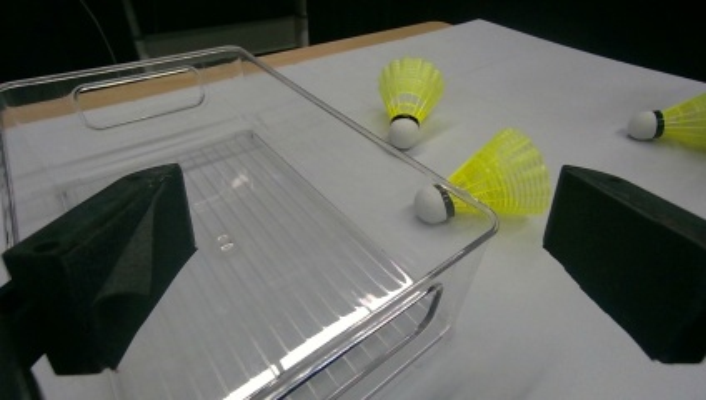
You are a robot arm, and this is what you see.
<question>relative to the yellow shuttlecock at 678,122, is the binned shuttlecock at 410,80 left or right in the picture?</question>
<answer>left</answer>
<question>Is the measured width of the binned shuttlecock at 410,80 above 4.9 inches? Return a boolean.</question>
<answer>False</answer>
